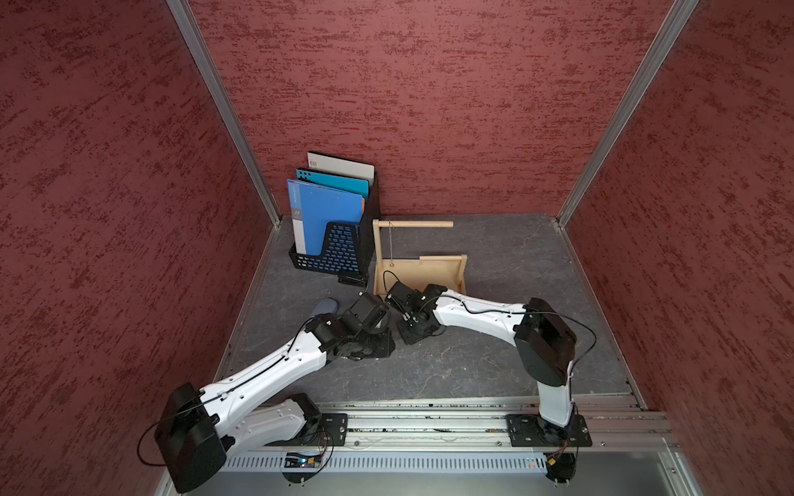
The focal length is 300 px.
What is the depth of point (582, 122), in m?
0.951
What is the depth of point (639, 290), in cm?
86.4
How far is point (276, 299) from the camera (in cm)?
99.4
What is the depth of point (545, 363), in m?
0.475
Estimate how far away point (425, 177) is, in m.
1.108
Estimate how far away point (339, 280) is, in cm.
103.4
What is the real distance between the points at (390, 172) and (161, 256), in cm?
71.2
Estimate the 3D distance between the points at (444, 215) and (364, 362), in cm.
66.4
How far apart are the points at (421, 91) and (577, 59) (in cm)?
42.7
